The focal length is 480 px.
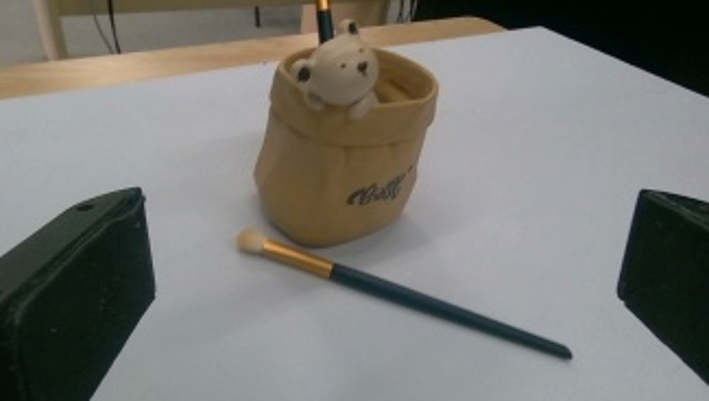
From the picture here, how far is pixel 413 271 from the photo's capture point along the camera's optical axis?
235 mm

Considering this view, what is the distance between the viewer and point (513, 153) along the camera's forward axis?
0.34 m

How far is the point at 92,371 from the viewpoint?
6.8cm

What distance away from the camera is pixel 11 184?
0.23 m

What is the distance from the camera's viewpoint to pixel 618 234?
28.7 cm

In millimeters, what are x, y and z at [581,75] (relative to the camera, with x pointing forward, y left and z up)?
(492, -232, 129)

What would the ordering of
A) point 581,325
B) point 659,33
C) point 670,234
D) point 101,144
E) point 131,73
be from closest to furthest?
point 670,234
point 581,325
point 101,144
point 131,73
point 659,33

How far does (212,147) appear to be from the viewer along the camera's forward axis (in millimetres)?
290

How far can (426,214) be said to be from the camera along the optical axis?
272 millimetres

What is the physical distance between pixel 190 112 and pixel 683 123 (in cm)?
42.3

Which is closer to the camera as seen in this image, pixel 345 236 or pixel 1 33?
pixel 345 236

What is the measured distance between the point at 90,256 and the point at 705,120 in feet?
1.74

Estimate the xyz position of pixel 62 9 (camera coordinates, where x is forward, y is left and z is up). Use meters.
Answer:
(1.287, 0.823, 0.537)

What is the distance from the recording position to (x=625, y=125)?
0.41 metres

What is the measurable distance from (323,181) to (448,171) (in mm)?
127

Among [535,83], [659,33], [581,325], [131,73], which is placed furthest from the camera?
[659,33]

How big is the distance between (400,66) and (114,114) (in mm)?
188

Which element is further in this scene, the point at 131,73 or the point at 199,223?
the point at 131,73

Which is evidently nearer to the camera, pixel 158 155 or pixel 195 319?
pixel 195 319

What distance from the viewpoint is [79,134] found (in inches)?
10.96

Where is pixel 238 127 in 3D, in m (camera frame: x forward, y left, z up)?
(0.311, 0.077, 0.048)

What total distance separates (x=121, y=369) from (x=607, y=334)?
20.9 cm

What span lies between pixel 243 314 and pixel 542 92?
36.2 cm
